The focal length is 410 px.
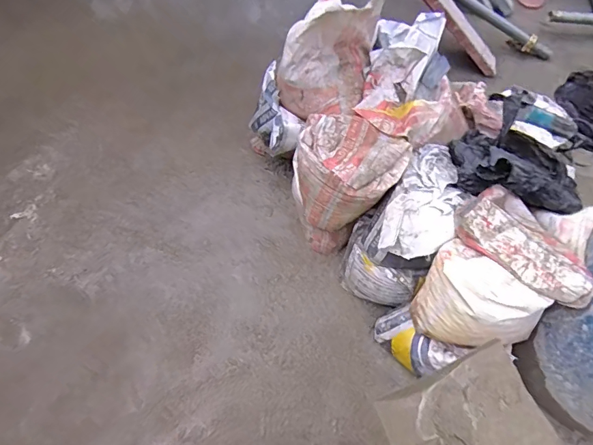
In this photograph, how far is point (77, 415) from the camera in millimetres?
1267

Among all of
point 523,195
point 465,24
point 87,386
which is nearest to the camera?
point 523,195

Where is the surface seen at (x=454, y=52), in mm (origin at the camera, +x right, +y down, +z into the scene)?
(668, -715, 1720)

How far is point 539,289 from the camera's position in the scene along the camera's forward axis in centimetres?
99.8

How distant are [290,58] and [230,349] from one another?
3.048 feet

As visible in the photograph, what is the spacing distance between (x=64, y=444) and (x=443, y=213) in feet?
4.191

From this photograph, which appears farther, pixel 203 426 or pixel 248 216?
pixel 248 216

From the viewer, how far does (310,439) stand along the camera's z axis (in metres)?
1.261

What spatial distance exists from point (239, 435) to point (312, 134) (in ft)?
3.036

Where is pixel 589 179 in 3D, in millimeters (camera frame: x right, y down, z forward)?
(1188, -173, 1628)

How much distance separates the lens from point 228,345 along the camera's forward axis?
4.492 ft

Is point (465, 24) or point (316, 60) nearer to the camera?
point (316, 60)

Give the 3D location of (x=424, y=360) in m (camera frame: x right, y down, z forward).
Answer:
(0.369, 0.396, 1.174)

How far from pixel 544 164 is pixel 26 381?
5.721 ft

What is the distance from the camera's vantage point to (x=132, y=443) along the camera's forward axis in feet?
4.107

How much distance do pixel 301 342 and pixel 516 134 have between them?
3.198 feet

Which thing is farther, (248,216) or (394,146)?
(248,216)

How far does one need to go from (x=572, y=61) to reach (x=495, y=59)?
390 millimetres

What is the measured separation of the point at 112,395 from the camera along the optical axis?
1291 mm

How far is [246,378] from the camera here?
1.328 meters

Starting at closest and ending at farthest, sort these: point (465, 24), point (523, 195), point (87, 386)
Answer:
1. point (523, 195)
2. point (87, 386)
3. point (465, 24)

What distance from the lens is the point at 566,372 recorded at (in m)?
1.071

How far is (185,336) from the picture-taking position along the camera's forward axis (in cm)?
137.4
